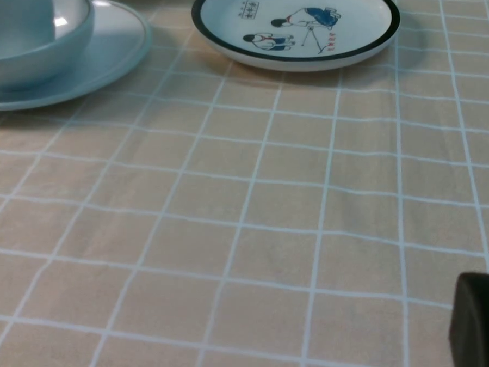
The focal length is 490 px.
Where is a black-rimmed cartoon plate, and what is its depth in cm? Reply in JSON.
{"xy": [291, 23], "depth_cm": 48.1}
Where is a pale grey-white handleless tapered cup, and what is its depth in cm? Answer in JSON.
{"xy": [1, 2], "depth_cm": 33.1}
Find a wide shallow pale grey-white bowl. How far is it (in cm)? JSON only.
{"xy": [11, 73], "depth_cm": 33.7}
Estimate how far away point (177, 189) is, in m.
0.318
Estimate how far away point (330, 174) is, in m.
0.334
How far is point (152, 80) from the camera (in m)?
0.407
